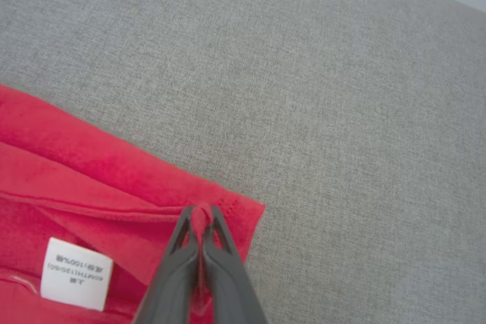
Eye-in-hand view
Edge to edge, the white care label at (76, 273) spans 0.025 metres.
